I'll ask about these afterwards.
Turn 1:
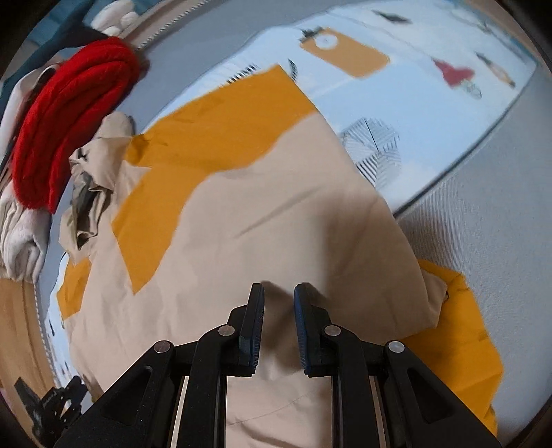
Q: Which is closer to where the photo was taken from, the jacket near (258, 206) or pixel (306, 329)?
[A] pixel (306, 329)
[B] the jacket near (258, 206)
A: [A] pixel (306, 329)
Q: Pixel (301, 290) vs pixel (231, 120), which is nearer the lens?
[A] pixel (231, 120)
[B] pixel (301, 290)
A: [B] pixel (301, 290)
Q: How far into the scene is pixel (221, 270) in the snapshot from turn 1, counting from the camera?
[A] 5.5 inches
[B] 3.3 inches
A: [A] 5.5 inches
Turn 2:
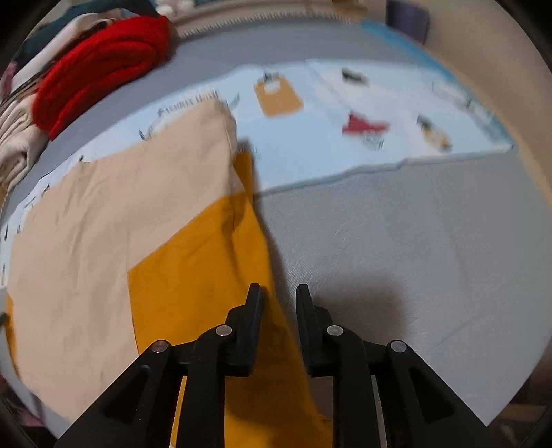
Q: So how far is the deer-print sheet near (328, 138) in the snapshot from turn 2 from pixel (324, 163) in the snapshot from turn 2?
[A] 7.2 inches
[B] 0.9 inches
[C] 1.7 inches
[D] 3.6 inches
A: [C] 1.7 inches
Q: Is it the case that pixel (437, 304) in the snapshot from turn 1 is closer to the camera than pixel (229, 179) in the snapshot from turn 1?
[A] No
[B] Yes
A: [B] Yes
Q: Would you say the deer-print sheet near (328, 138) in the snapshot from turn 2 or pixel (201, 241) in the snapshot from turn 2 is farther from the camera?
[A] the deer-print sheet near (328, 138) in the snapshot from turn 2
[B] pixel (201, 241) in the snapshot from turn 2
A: [A] the deer-print sheet near (328, 138) in the snapshot from turn 2
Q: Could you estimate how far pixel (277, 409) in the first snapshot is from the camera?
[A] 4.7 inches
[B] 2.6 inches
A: [A] 4.7 inches
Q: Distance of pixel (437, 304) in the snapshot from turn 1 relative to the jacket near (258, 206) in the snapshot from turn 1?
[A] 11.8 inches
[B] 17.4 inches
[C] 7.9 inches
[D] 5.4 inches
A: [D] 5.4 inches
